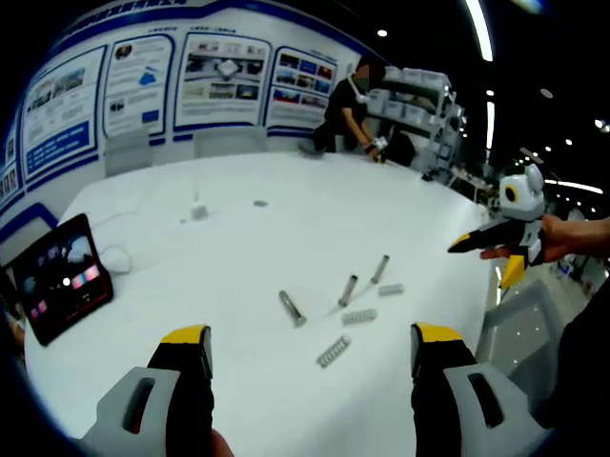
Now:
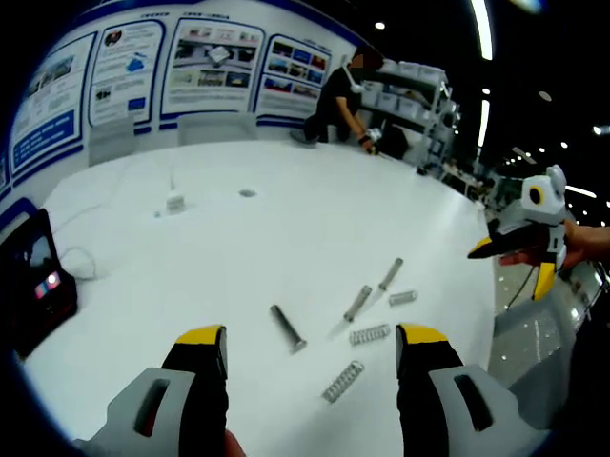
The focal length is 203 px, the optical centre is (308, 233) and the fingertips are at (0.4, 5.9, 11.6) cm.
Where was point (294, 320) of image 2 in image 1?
[297, 302]
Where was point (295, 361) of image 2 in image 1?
[296, 334]
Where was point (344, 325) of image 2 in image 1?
[338, 308]
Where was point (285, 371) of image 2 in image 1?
[287, 343]
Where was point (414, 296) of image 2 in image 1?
[402, 289]
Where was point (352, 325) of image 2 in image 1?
[344, 308]
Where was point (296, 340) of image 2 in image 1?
[298, 316]
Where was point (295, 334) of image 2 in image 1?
[298, 312]
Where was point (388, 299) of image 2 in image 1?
[377, 290]
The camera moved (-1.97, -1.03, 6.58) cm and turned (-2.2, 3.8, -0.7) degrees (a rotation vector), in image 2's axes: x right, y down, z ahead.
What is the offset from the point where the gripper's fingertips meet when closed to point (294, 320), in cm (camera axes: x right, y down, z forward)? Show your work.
In image 1: (297, 302)
Lens distortion: too large to triangulate
Depth by eye: about 21.8 cm
Right of the camera: about -1.6 cm
Down from the camera: about 10.1 cm
From the fingertips = (right, down, depth) - fingertips = (-1.6, 10.1, 21.8) - (0.4, 5.9, 11.6) = (-2.0, 4.2, 10.2) cm
Between the fingers? no
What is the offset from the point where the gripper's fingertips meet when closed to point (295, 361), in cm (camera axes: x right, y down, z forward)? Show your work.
In image 1: (296, 334)
Lens distortion: too large to triangulate
Depth by eye: about 17.6 cm
Right of the camera: about -1.3 cm
Down from the camera: about 13.1 cm
From the fingertips = (right, down, depth) - fingertips = (-1.3, 13.1, 17.6) - (0.4, 5.9, 11.6) = (-1.7, 7.2, 6.0) cm
Between the fingers? no
